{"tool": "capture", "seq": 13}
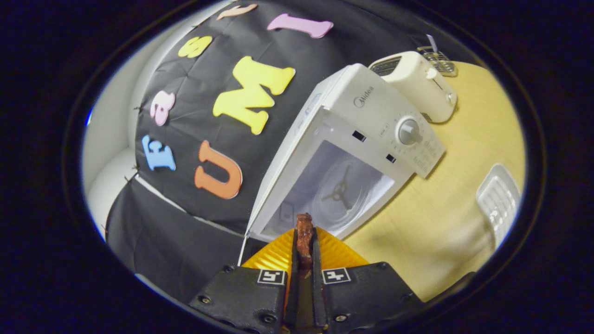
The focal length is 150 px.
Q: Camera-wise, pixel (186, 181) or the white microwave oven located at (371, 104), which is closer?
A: The white microwave oven located at (371, 104)
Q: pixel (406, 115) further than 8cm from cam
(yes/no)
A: Yes
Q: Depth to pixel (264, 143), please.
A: Roughly 67.5cm
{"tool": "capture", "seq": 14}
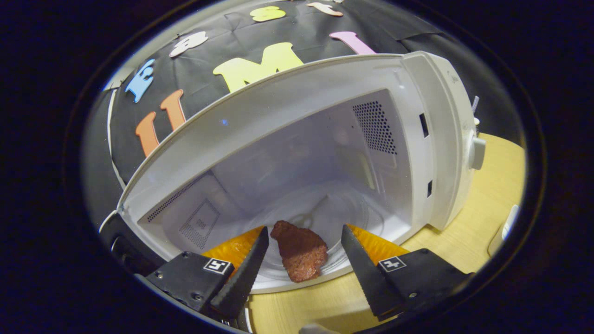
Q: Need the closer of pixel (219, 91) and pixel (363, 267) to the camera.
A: Pixel (363, 267)
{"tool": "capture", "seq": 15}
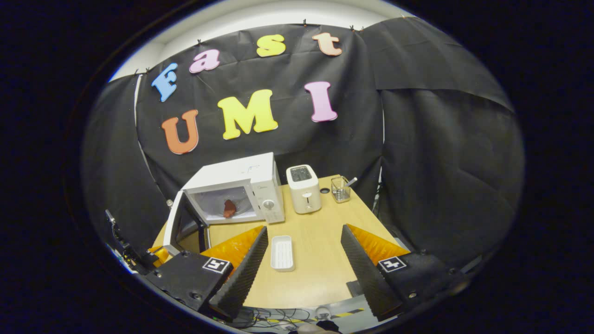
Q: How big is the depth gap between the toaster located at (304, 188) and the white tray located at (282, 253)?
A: Roughly 15.0cm
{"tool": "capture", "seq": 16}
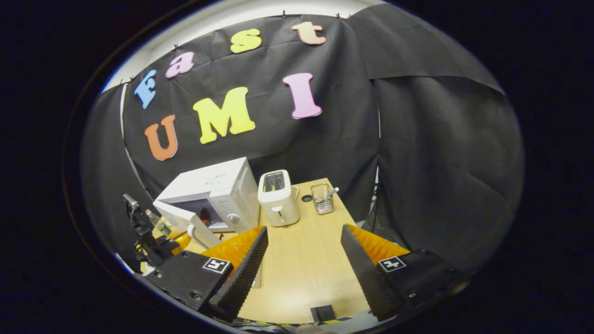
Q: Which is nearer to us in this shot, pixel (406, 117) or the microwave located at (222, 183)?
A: The microwave located at (222, 183)
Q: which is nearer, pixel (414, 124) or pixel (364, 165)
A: Pixel (414, 124)
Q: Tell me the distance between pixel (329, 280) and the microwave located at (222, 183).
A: Roughly 49.1cm
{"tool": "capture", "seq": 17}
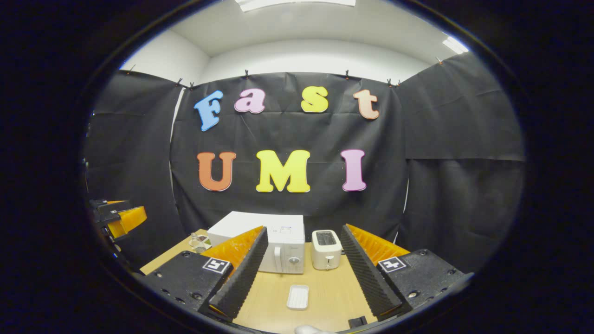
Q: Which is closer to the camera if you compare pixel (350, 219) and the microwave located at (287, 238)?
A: The microwave located at (287, 238)
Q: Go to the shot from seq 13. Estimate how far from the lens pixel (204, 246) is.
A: Roughly 58.0cm
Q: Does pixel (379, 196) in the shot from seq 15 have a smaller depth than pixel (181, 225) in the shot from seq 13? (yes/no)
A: No
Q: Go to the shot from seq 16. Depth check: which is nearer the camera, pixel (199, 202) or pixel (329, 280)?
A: Pixel (329, 280)
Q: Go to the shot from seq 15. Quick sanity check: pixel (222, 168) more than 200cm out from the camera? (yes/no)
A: No
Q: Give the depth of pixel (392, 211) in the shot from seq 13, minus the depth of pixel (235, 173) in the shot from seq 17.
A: -68.9cm
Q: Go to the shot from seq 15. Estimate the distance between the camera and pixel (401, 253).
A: Roughly 7.1cm
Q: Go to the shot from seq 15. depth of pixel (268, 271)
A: Roughly 37.8cm
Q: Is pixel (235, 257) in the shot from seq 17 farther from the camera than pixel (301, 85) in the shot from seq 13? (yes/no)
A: No
